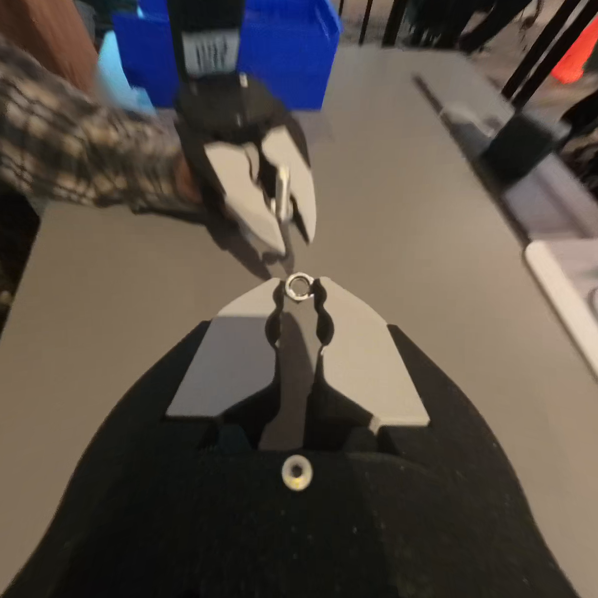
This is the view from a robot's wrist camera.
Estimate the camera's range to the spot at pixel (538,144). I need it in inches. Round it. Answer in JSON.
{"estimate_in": 14}
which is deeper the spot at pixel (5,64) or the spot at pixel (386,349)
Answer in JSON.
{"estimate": "spot at pixel (5,64)"}
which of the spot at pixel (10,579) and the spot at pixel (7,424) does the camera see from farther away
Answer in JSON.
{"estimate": "spot at pixel (7,424)"}
